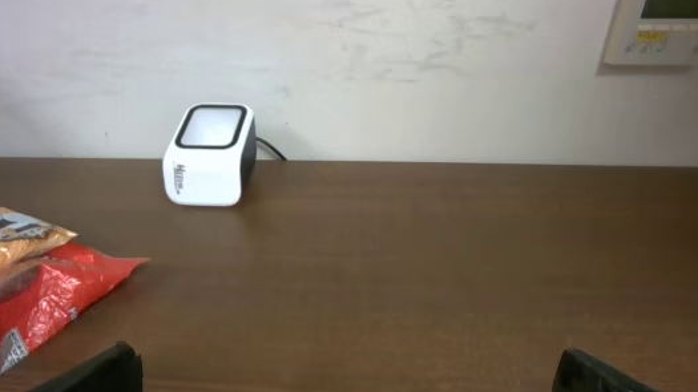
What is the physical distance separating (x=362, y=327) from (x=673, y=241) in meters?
0.359

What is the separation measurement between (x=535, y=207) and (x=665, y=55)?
0.278m

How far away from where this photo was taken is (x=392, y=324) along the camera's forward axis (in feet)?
1.112

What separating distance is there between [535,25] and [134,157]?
0.582m

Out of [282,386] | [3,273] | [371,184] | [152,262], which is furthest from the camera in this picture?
[371,184]

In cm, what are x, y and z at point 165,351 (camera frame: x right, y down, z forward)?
(-13.5, 11.4, 31.1)

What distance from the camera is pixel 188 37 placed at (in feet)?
1.851

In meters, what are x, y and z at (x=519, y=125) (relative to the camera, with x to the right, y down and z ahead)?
(0.241, -0.099, 0.614)

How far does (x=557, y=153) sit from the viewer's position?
63.2 centimetres

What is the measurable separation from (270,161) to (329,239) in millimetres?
226

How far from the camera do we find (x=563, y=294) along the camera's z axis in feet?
1.227

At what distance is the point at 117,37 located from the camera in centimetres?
56.4

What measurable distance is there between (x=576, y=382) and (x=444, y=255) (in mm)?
344

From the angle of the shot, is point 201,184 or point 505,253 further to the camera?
point 201,184

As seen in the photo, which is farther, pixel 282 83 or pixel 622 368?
pixel 282 83

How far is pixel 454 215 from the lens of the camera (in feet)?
1.620

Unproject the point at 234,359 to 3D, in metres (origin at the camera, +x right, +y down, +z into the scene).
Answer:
(-0.082, 0.118, 0.305)

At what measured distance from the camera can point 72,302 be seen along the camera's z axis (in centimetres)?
32.7

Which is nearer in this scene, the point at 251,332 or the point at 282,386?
the point at 282,386

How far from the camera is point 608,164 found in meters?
0.636

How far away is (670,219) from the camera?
1.625 feet

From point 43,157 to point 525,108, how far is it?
2.323 feet

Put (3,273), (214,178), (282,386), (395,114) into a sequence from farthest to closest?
(395,114)
(214,178)
(3,273)
(282,386)
